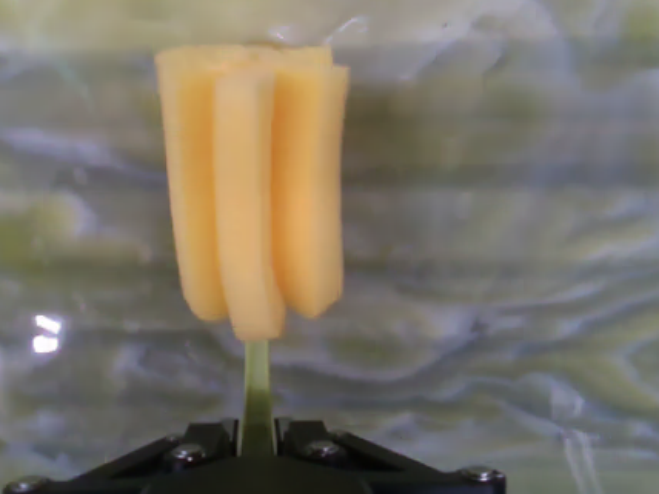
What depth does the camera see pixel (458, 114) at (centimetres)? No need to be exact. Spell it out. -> Twenty-one centimetres.
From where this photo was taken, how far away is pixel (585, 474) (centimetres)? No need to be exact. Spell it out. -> Thirty-three centimetres.
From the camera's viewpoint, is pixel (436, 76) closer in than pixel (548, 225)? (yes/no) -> Yes.
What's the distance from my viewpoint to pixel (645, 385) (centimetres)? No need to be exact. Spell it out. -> Twenty-nine centimetres.
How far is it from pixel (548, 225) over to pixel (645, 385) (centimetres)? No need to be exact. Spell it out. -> Ten centimetres.
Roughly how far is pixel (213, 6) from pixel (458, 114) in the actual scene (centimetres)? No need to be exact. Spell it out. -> Eight centimetres.
